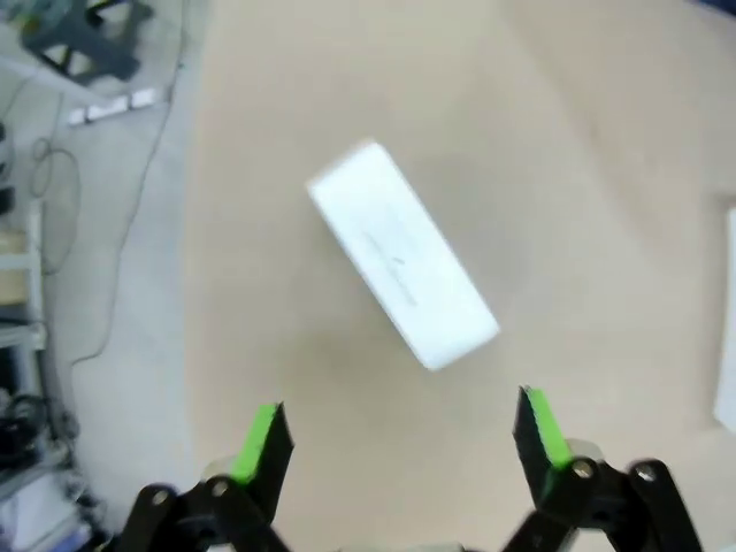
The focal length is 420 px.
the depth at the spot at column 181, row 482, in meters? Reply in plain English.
From the lens, the spot at column 181, row 482 is about 1.272 meters away.
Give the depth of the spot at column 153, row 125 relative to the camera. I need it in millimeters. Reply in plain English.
The distance from the camera to the spot at column 153, row 125 is 1205 millimeters.
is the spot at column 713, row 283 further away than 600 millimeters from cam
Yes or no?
no
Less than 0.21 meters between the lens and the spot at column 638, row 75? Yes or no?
no
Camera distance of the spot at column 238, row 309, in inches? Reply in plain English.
The distance between the lens and the spot at column 238, row 309 is 12.4 inches.
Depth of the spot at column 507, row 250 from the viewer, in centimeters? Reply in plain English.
In camera coordinates, the spot at column 507, row 250 has a depth of 29.1 centimeters.
